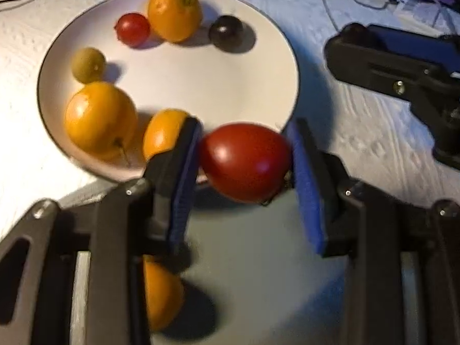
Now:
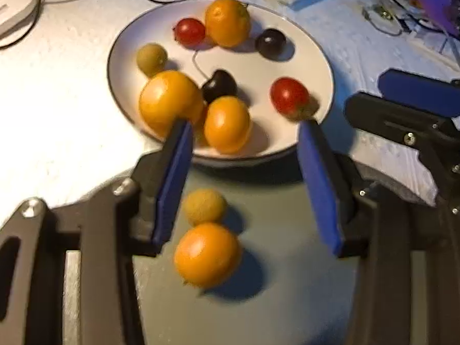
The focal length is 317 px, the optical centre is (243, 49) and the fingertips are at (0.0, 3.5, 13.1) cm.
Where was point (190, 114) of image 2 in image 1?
[118, 132]
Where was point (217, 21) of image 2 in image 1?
[159, 14]
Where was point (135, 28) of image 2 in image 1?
[72, 31]
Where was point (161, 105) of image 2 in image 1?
[83, 125]
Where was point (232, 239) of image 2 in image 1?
[175, 278]
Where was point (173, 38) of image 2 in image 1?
[115, 37]
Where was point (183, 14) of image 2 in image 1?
[126, 9]
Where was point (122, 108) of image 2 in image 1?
[48, 129]
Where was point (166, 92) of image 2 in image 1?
[87, 109]
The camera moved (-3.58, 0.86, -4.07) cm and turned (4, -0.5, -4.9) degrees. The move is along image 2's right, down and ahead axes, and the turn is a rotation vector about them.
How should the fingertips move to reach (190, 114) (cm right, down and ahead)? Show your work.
In image 1: (118, 132)
Lens distortion: too large to triangulate
Depth ≈ 19.4 cm
Right of the camera = (x - centre x) × depth / focal length = (190 - 243) × 19.4 / 317 = -3.2 cm
Down from the camera = (y - centre y) × depth / focal length = (114 - 49) × 19.4 / 317 = 4.0 cm
From the fingertips = (right, down, depth) - fingertips = (-3.2, 4.0, 19.4) - (0.0, 3.5, 13.1) = (-3.2, 0.5, 6.3) cm
Between the fingers? no
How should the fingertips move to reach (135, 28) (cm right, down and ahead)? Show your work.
In image 1: (72, 31)
Lens distortion: too large to triangulate
Depth ≈ 26.0 cm
Right of the camera ≈ -9.2 cm
Down from the camera ≈ -1.8 cm
From the fingertips = (right, down, depth) - fingertips = (-9.2, -1.8, 26.0) - (0.0, 3.5, 13.1) = (-9.2, -5.3, 12.9) cm
Between the fingers? no
